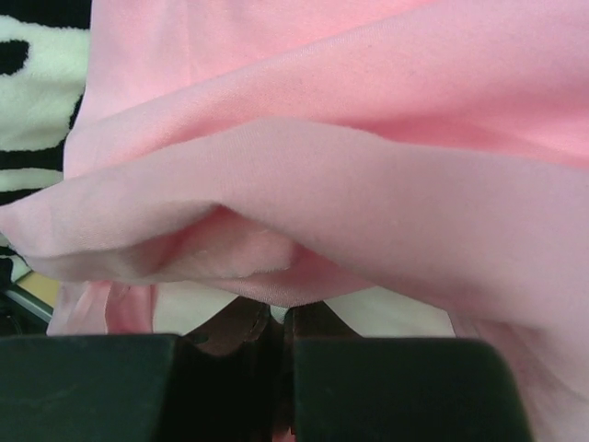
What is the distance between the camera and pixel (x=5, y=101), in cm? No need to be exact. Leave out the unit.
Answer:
26
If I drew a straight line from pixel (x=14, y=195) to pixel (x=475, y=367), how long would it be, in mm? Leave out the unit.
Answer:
401
